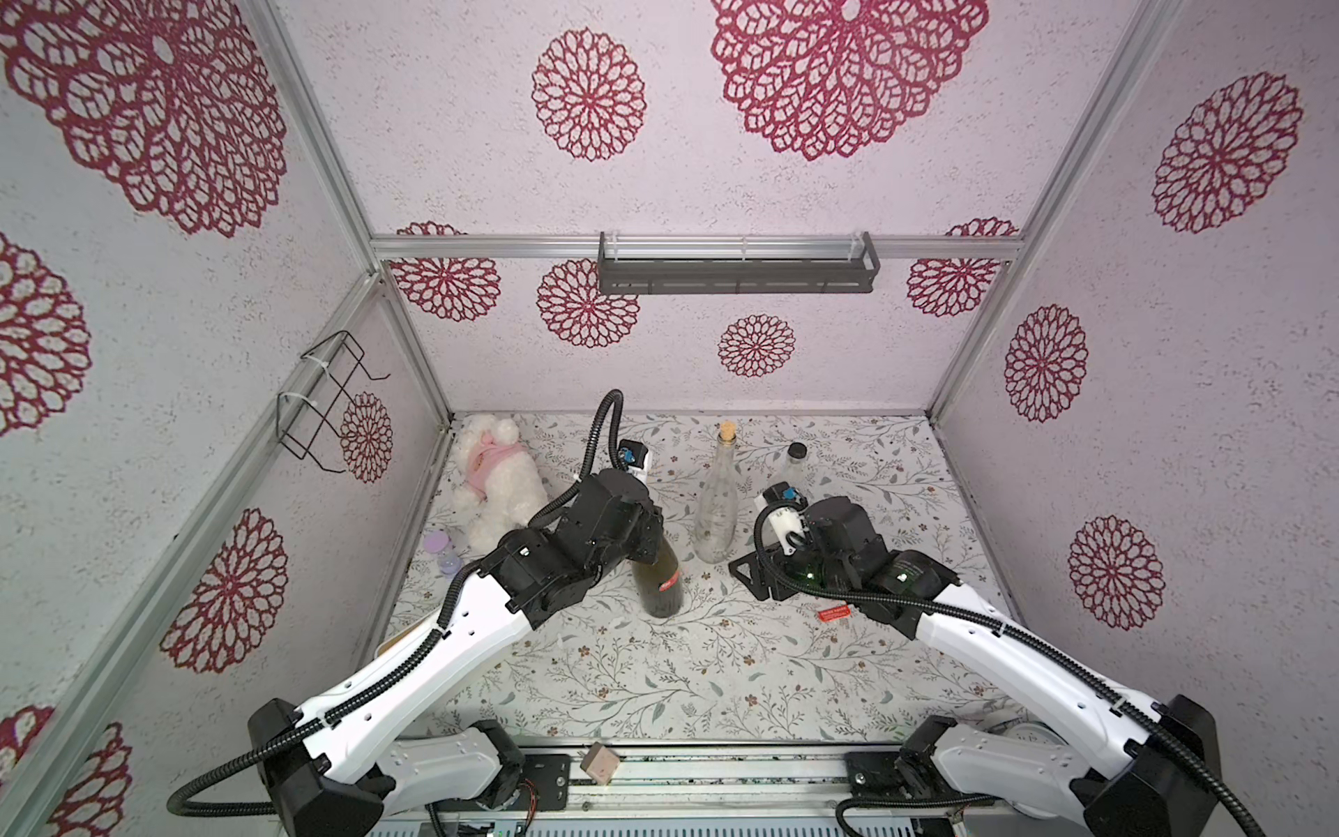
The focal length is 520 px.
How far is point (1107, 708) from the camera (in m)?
0.424
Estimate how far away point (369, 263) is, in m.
0.947
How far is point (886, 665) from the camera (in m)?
0.869
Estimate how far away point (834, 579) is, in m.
0.621
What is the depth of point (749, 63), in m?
0.751
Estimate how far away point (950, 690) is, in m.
0.844
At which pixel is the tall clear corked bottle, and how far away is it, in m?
(710, 543), 1.022 m
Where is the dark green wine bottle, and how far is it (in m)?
(659, 586), 0.808 m
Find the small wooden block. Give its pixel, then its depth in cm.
(602, 764), 75.4 cm
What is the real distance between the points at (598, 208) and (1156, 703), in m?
0.959
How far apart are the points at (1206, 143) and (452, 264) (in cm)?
113.7
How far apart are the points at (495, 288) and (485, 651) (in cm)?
78.4
